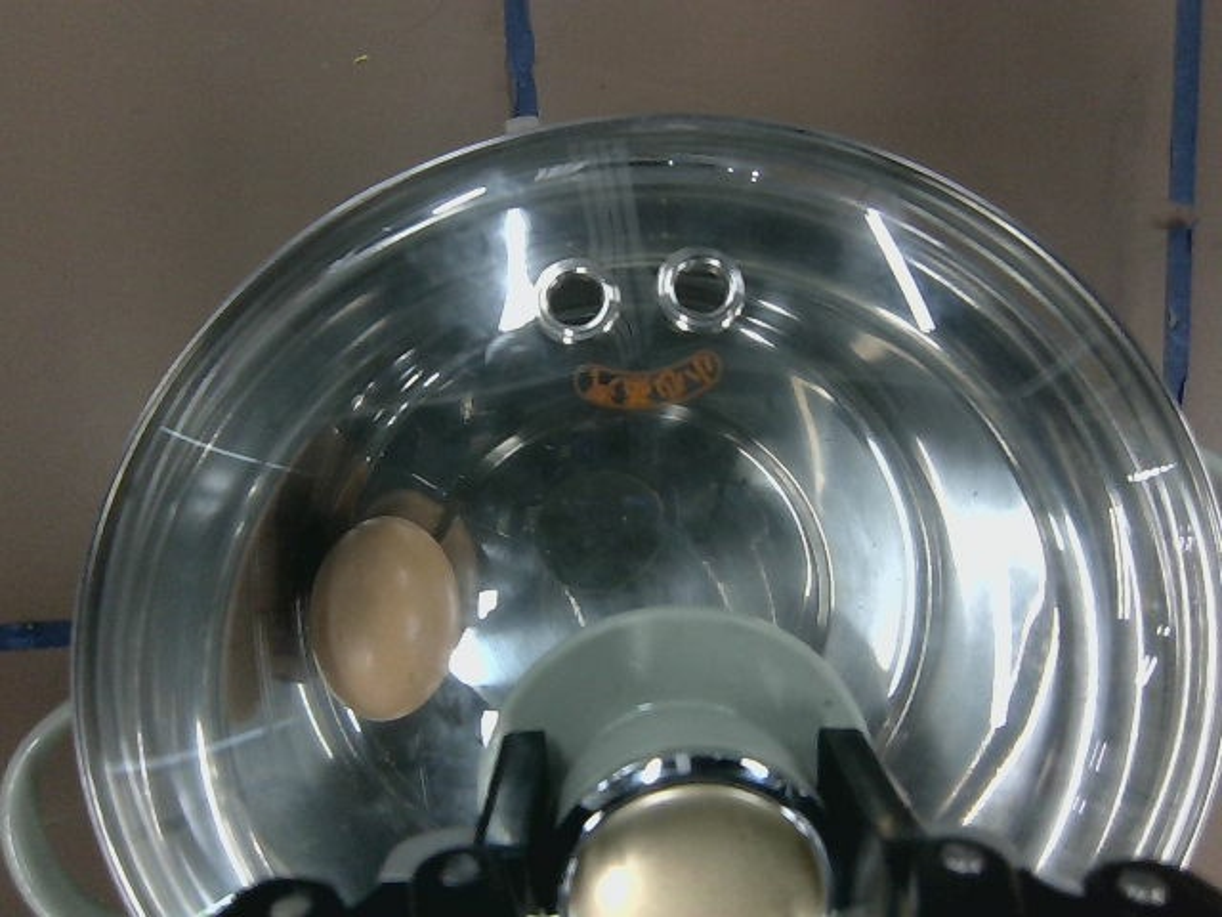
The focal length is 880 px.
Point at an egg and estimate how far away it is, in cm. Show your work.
Position in the image: (384, 597)
Endpoints: (383, 516), (383, 719)
Span in the image = 719 − 516 = 203 px
Real span ≈ 5.8 cm
Depth = focal length × real span / span in the image = 880 × 5.8 / 203 = 25.1 cm
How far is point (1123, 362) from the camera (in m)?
0.19
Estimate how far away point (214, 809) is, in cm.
20.1
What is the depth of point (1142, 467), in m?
0.20
